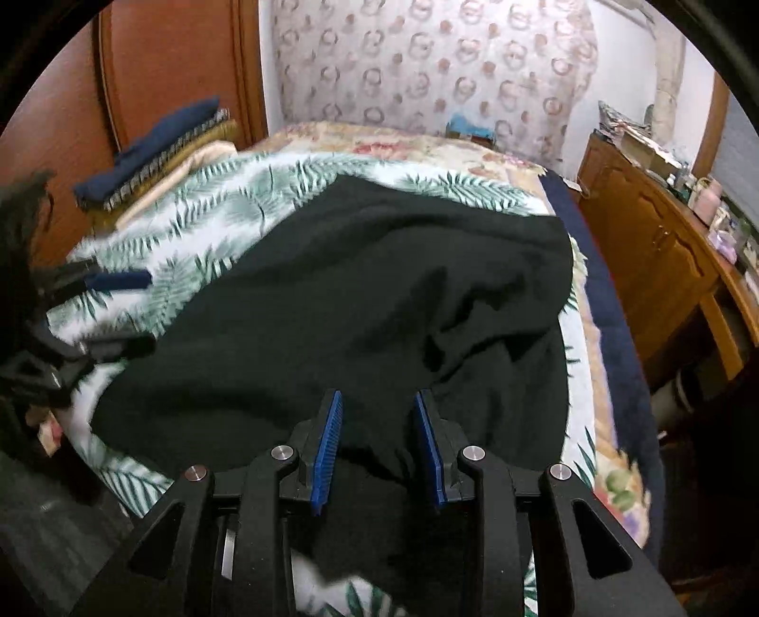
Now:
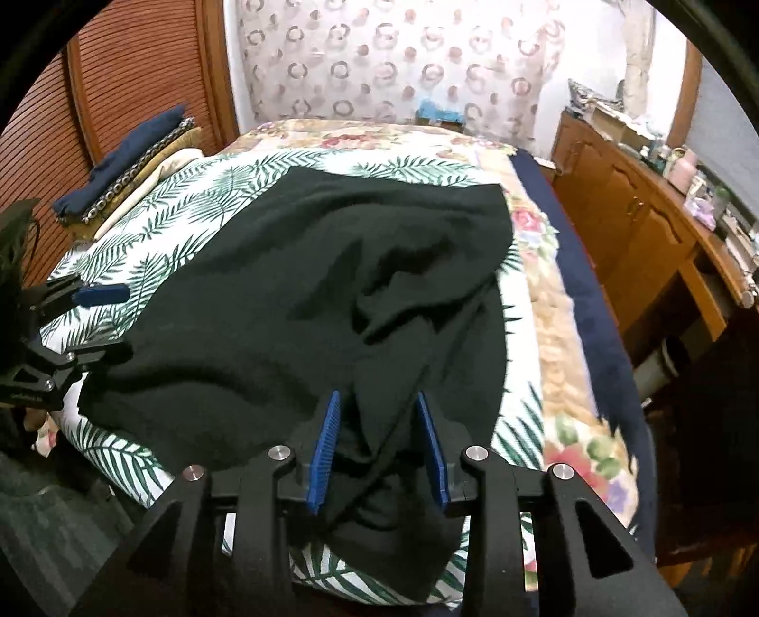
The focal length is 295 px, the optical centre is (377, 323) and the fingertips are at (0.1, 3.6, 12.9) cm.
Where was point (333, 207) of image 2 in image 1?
[394, 227]
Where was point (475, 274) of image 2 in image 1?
[544, 316]
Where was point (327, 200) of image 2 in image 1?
[385, 217]
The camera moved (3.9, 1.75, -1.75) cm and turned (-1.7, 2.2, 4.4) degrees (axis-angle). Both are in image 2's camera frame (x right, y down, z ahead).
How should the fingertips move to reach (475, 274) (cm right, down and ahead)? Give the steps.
Match in image 1: (544, 316)
Lens distortion: too large to triangulate
Depth by eye ≈ 20.9 cm
Right of the camera ≈ 7.3 cm
Down from the camera ≈ -3.7 cm
From the fingertips = (right, down, depth) − fingertips = (7.3, -3.7, 20.9) − (0.1, 3.6, 12.9) = (7.2, -7.3, 8.0) cm
Is that point where the fingertips would close? no
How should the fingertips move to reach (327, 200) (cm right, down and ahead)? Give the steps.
Match in image 1: (385, 217)
Lens distortion: too large to triangulate
Depth by eye ≈ 23.8 cm
Right of the camera ≈ -4.4 cm
Down from the camera ≈ -10.8 cm
From the fingertips = (right, down, depth) − fingertips = (-4.4, -10.8, 23.8) − (0.1, 3.6, 12.9) = (-4.5, -14.4, 10.9) cm
Is that point where the fingertips would close? no
